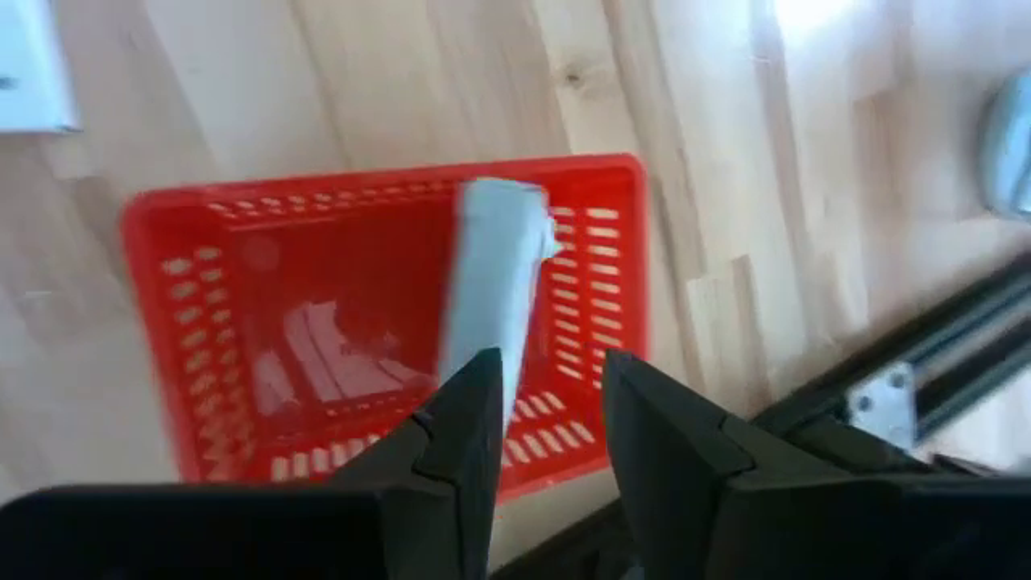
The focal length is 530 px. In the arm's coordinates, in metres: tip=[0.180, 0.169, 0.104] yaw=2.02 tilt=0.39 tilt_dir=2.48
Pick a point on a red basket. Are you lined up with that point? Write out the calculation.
Red basket: pixel (387, 323)
Going straight down, the gripper lands at: (448, 284)
Error right in the image ≈ -0.024 m
Error up in the image ≈ -0.014 m
Image right, in the arm's axes = (cos(yaw), sin(yaw)) = (cos(2.02), sin(2.02)) = (-0.434, 0.901)
Image up, in the arm's axes = (-sin(yaw), cos(yaw)) = (-0.901, -0.434)
Move = error right × image right + error up × image up = -0.024 × (-0.434, 0.901) + (-0.014) × (-0.901, -0.434) = (0.023, -0.016) m
Goal = tip + move = (0.180, 0.169) + (0.023, -0.016) = (0.203, 0.153) m
Distance to move = √(0.023² + (-0.016)²) = 0.028 m
Lined up (within 0.02 m)? 0.028 ≥ 0.02, so no
